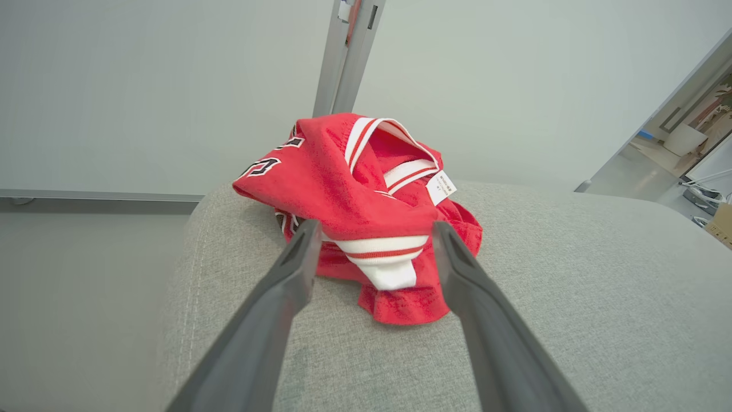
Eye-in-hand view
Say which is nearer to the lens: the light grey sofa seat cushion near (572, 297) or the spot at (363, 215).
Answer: the spot at (363, 215)
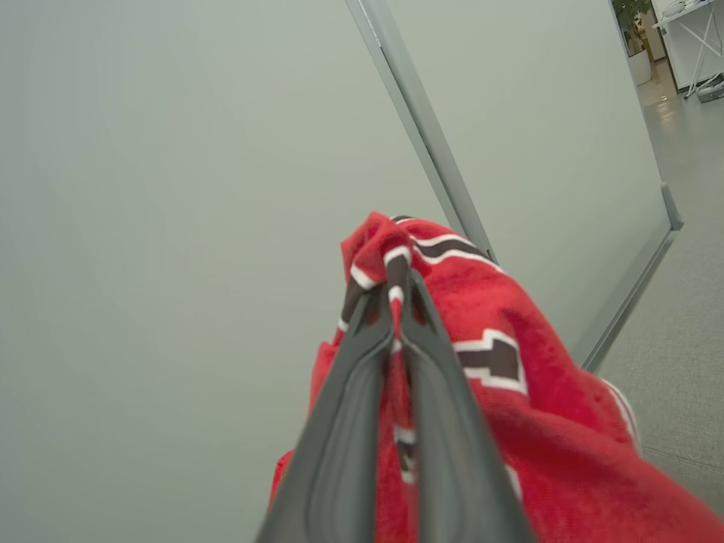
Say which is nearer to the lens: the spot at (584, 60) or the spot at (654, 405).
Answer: the spot at (654, 405)
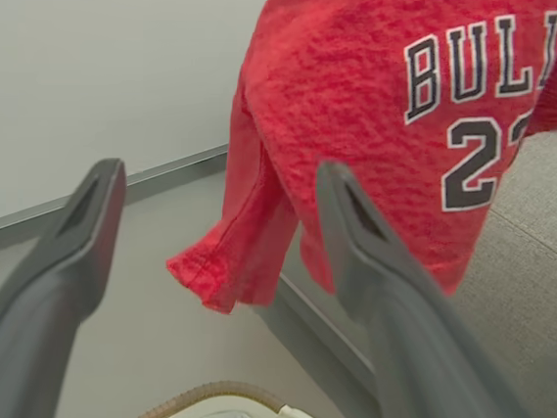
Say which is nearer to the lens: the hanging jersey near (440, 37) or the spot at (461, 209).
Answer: the hanging jersey near (440, 37)
